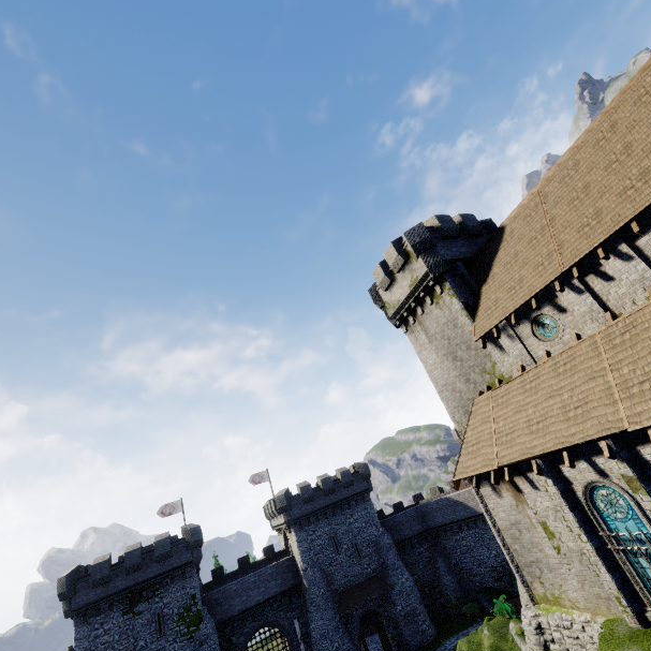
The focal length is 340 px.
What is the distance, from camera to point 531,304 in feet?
54.5

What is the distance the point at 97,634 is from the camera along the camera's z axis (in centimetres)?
2917

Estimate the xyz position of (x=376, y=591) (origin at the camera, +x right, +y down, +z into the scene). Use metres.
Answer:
(5.28, 27.20, 35.60)

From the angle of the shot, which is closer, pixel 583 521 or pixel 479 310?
pixel 583 521

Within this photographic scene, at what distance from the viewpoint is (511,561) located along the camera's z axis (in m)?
16.3

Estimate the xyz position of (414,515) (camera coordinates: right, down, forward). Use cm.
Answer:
(1085, 2308, 4228)

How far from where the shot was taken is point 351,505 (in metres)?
40.1

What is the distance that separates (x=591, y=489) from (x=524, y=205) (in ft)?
46.2

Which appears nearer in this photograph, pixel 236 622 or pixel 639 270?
pixel 639 270

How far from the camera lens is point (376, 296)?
27.1m

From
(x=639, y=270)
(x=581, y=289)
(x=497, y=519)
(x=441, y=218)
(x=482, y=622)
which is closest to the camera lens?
(x=639, y=270)

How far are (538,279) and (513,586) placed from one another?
119ft

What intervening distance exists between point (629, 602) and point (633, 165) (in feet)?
50.3

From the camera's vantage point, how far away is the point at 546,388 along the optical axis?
14.4 metres

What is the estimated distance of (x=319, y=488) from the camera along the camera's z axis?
39616mm

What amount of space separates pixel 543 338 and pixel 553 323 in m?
0.89

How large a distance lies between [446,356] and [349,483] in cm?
2494

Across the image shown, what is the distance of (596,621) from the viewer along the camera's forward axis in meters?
13.1

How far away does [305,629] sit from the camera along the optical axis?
117ft

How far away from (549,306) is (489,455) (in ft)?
24.5

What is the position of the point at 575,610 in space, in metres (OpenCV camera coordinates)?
(9.95, 11.35, 13.97)

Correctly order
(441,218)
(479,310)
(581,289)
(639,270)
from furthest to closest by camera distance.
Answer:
(441,218), (479,310), (581,289), (639,270)

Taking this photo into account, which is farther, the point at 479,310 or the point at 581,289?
the point at 479,310
